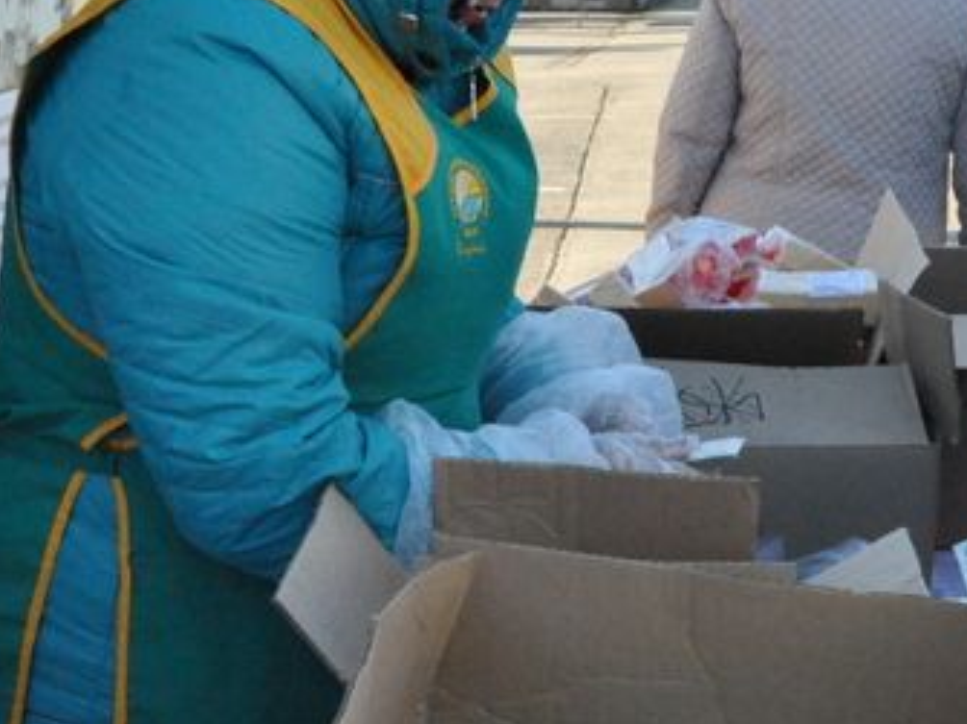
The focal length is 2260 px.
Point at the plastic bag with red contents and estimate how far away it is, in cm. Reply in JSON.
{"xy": [702, 263], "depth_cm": 200.6}
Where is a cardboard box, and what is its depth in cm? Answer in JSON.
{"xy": [512, 517], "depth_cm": 135.6}
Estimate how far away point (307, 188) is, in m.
1.375
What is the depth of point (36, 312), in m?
1.447
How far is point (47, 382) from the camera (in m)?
1.443
